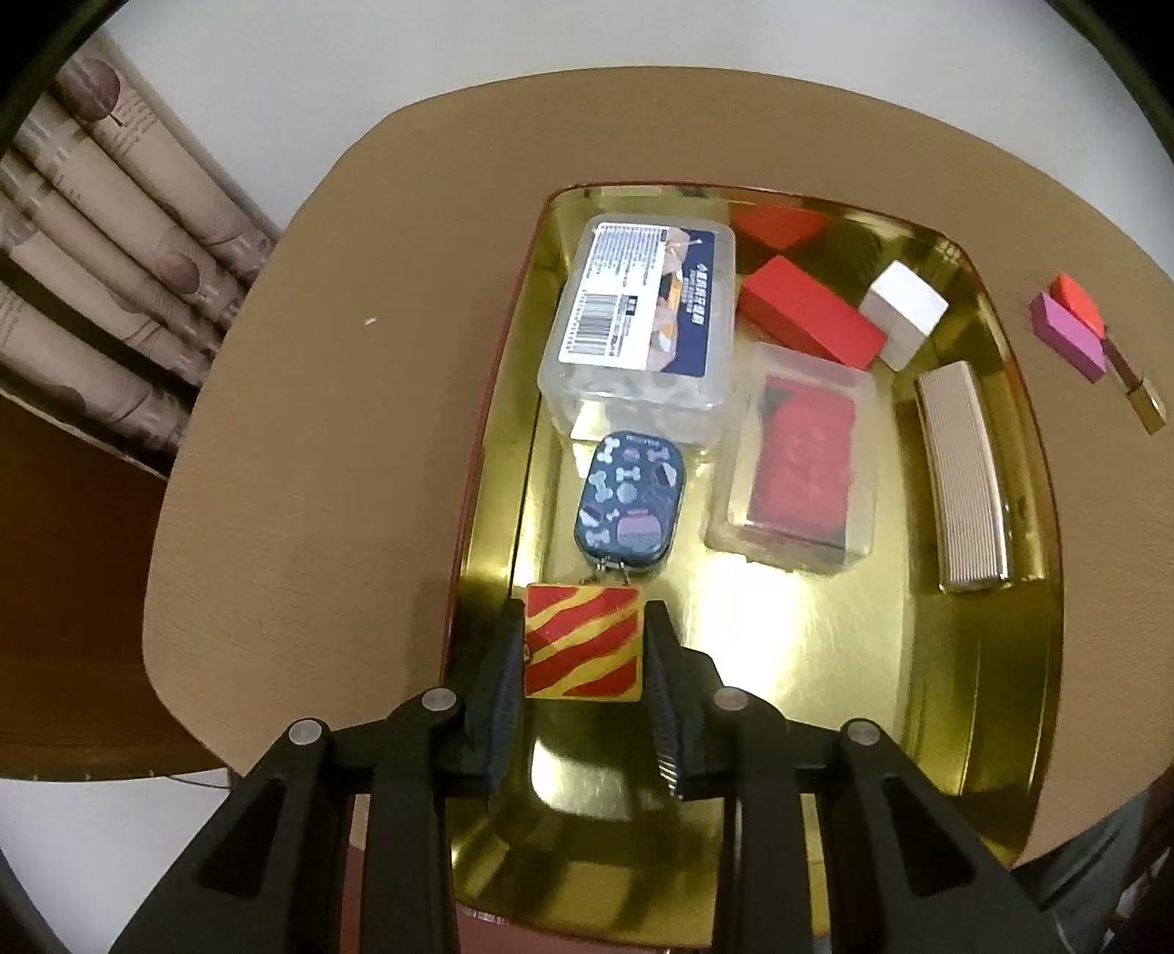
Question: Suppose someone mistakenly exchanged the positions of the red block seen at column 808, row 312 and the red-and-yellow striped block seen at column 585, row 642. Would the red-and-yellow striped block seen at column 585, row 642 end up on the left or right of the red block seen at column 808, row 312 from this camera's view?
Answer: Right

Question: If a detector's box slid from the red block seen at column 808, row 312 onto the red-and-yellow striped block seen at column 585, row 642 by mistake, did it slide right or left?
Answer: Left

